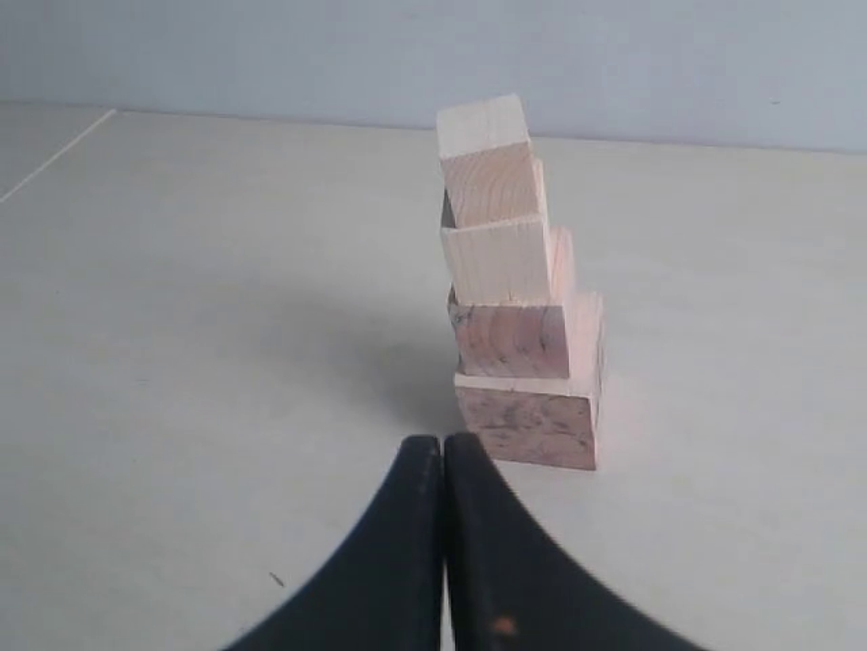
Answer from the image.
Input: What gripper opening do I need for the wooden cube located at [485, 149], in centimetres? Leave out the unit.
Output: 3.7
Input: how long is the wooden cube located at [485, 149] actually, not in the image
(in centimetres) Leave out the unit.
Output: 5.4
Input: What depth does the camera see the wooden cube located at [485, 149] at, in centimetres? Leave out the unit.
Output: 27.7
